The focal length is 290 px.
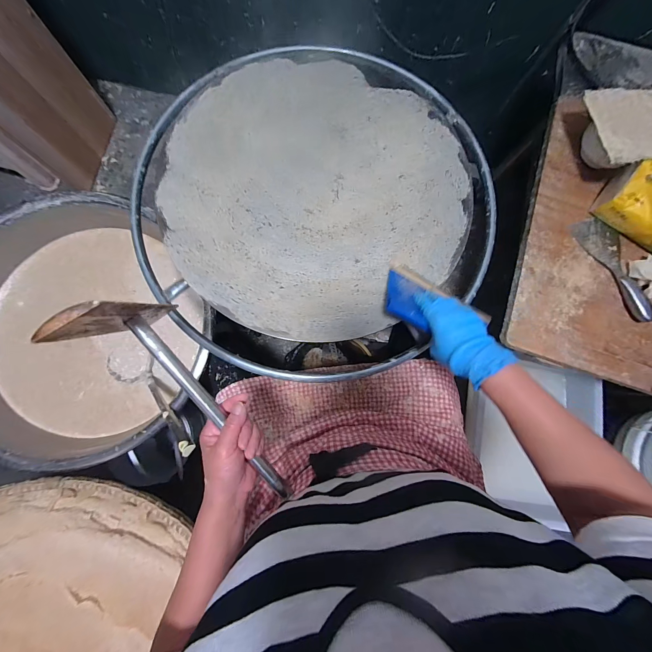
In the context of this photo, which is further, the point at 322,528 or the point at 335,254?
the point at 335,254

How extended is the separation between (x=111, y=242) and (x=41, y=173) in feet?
1.89

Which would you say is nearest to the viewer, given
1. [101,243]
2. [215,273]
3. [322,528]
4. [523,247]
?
[322,528]

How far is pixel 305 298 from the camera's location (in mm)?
504

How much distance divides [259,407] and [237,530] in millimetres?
244

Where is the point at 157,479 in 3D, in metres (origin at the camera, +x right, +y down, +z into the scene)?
(-0.465, 0.423, 0.795)

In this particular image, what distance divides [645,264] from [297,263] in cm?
66.4

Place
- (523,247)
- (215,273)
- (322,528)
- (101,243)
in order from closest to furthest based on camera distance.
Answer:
(322,528) → (215,273) → (523,247) → (101,243)

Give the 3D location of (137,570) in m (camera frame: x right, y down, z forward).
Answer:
(-0.356, 0.461, 0.545)

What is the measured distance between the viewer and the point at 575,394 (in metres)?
0.71

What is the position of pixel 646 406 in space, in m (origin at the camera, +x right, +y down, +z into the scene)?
(0.830, 0.208, 0.749)

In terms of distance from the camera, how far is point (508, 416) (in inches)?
13.99

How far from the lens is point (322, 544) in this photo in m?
0.24

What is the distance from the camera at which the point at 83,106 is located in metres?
0.96

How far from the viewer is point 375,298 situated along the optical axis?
20.04 inches

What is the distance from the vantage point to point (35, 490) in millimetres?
573

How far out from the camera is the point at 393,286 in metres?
0.48

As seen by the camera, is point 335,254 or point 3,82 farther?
point 3,82

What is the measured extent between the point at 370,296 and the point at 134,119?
1266 millimetres

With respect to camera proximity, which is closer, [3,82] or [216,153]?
[216,153]

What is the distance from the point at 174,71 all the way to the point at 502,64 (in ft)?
3.58

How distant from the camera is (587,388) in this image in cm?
68.0

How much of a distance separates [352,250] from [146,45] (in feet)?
3.69
